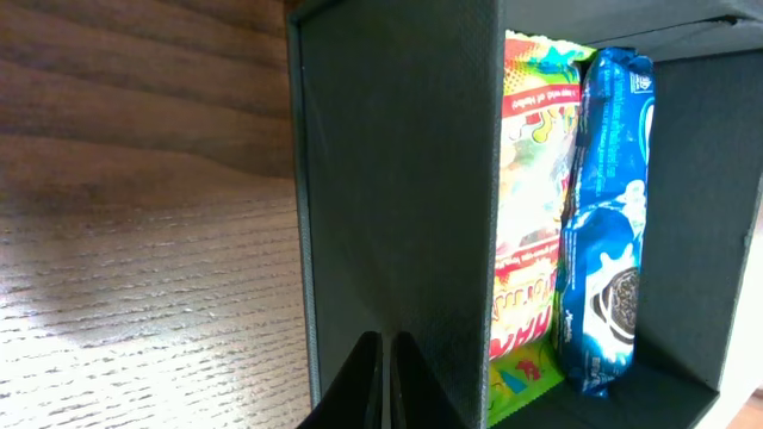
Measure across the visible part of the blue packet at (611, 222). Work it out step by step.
Real span ≈ 4.1 cm
Opposite edges: (564, 218), (644, 225)
Span in the image = √((644 - 564)² + (225 - 218)²) = 80 px
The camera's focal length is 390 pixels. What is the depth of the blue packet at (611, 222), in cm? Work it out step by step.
Depth = focal length · real span / span in the image = 390 · 4.1 / 80 = 20.0 cm
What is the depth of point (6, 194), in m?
0.091
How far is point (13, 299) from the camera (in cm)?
9.5
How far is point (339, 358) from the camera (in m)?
0.130
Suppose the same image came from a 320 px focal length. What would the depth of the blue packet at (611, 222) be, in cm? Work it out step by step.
Depth = focal length · real span / span in the image = 320 · 4.1 / 80 = 16.4 cm
